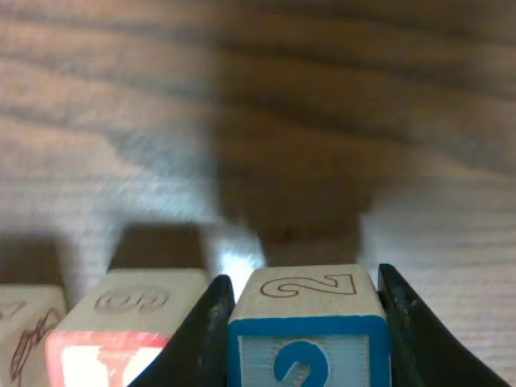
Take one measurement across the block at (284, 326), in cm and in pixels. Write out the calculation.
Actual size ≈ 2.9 cm
Endpoints: (229, 326), (386, 326)
Size in pixels = 386 - 229 = 157 px
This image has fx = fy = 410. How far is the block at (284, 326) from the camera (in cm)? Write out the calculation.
Distance from the camera = focal length × actual size / size in pixels = 410 × 2.9 / 157 = 7.6 cm
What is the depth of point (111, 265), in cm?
11.9
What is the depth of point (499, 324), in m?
0.123
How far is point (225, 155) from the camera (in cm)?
11.2
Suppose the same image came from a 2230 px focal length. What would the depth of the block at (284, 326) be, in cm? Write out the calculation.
Distance from the camera = focal length × actual size / size in pixels = 2230 × 2.9 / 157 = 41.2 cm
